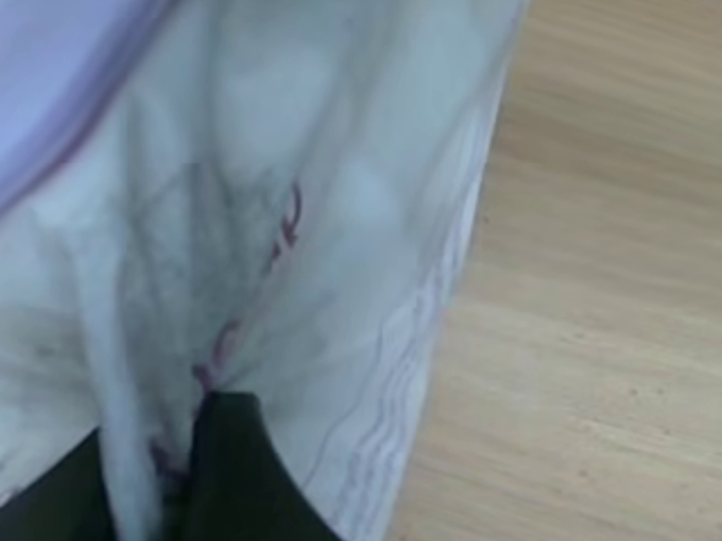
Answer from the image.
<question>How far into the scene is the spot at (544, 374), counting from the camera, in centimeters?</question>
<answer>21.8 cm</answer>
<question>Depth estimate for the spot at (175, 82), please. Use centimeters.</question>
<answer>13.5 cm</answer>
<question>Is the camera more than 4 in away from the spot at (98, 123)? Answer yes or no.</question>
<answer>Yes</answer>
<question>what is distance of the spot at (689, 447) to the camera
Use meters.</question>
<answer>0.214 m</answer>
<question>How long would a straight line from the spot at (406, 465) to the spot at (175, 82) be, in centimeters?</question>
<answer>10.6 cm</answer>
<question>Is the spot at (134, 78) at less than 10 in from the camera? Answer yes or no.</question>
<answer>Yes</answer>
